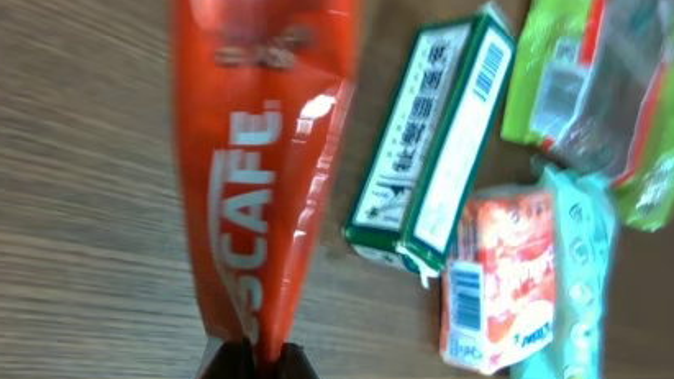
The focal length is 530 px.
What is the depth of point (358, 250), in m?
0.197
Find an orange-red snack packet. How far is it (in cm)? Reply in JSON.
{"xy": [499, 283], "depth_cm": 21.5}
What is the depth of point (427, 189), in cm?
18.0
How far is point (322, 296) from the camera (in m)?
0.195
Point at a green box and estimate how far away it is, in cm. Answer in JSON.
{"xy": [400, 225], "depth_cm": 18.0}
